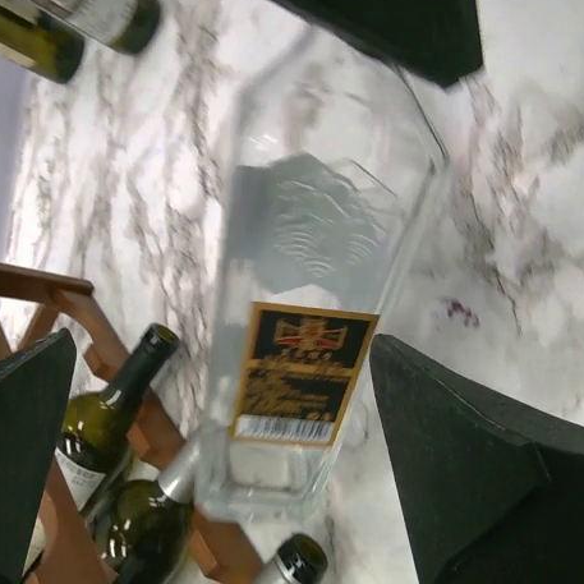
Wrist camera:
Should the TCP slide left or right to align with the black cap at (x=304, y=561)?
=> Right.
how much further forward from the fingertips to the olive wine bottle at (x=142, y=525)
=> 1.0cm.
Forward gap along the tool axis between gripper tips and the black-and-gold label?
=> 1.3cm.
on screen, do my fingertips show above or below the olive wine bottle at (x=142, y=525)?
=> Above.
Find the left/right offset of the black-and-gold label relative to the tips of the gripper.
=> Right: 2.8cm.
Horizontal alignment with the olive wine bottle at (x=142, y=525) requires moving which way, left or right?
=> Left.
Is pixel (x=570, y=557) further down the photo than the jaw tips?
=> Yes.
